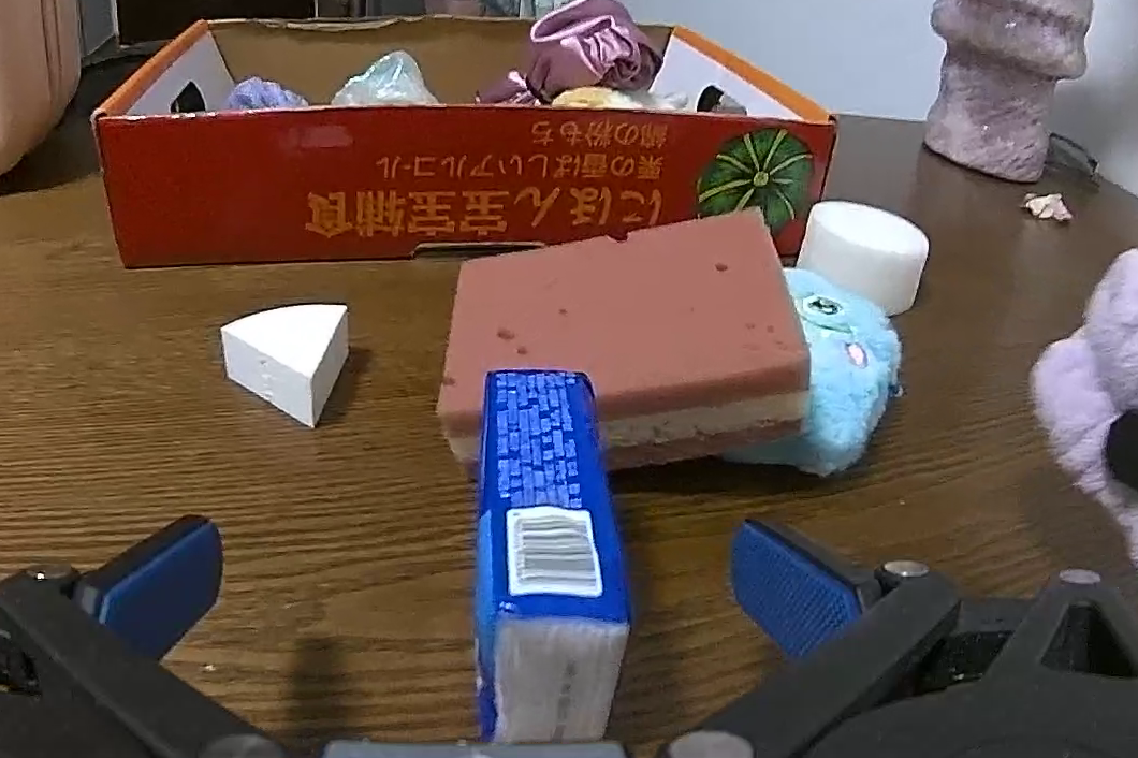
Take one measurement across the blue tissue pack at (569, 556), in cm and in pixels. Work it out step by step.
Real size ~ 2.6 cm
Endpoints: (477, 556), (624, 556)
Apparent size = 624 - 477 = 147 px
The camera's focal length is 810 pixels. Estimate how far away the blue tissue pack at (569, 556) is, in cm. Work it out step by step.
Distance = focal length * real size / apparent size = 810 * 2.6 / 147 = 14.3 cm
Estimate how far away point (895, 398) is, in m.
0.27
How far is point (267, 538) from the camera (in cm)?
20.5
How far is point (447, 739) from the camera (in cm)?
15.7
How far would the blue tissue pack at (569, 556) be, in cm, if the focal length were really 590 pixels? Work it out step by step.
Distance = focal length * real size / apparent size = 590 * 2.6 / 147 = 10.4 cm
